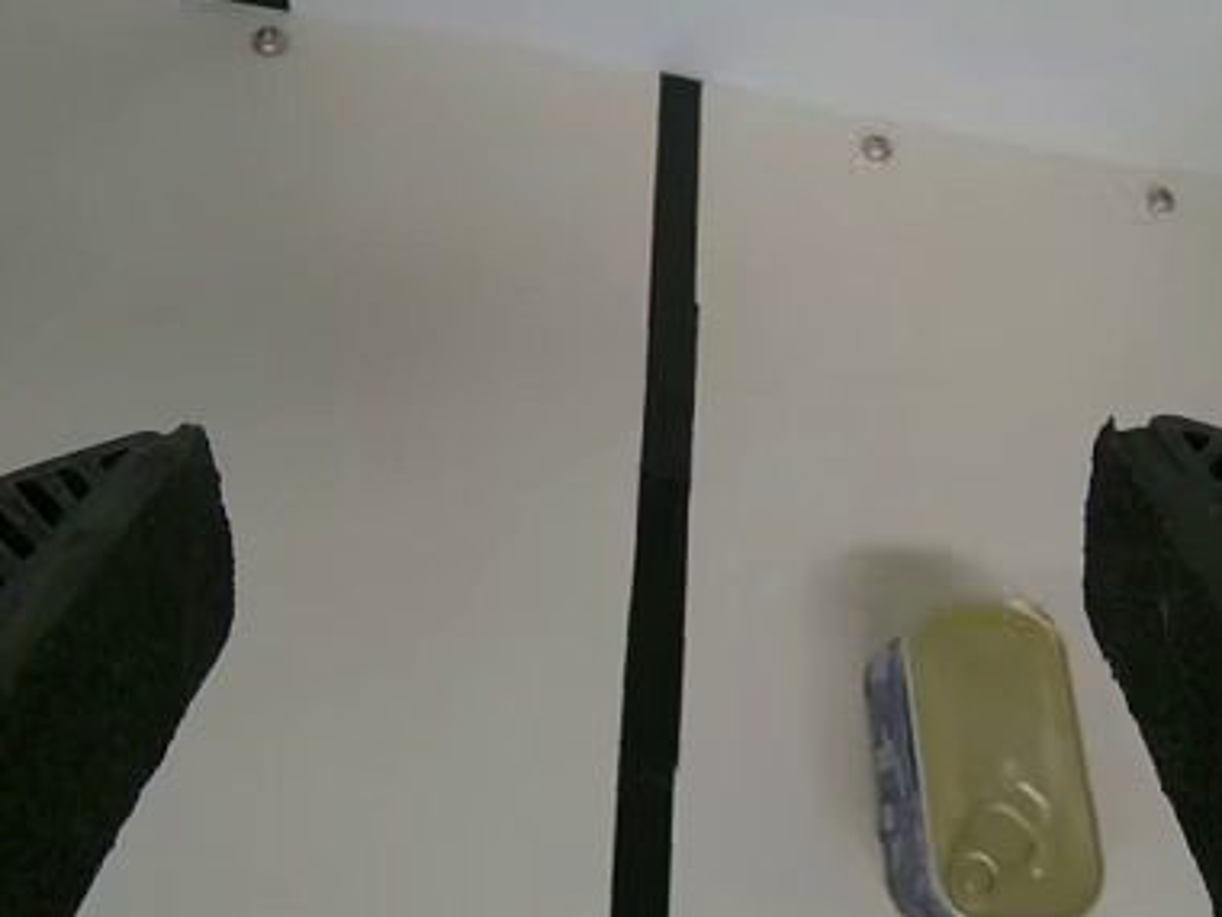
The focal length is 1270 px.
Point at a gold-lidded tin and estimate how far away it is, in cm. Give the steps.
Pixel: (1008, 751)
Edges: (875, 786), (1081, 751)
Size in the image = sqrt((1081 - 875)^2 + (786 - 751)^2) = 209 px
Actual size: about 6.7 cm
Distance from the camera = focal length * actual size / size in the image = 1270 * 6.7 / 209 = 40.7 cm
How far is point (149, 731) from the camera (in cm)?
9.9
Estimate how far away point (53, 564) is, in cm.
9.0
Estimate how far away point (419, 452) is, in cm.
43.9
